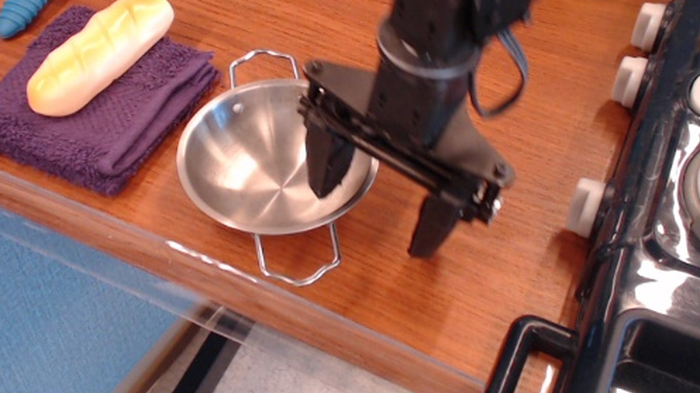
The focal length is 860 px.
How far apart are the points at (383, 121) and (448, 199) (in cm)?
4.2
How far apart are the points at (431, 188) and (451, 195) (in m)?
0.016
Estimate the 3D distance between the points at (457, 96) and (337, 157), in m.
0.068
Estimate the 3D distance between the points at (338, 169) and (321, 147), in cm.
2.8
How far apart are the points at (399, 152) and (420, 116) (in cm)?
3.6
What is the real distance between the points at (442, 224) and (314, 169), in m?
0.067
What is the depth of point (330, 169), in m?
0.398
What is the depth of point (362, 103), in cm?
36.8
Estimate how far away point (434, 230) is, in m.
0.372
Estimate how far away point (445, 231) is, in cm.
36.8
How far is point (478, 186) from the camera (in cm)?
36.6
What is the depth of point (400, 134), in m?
0.356
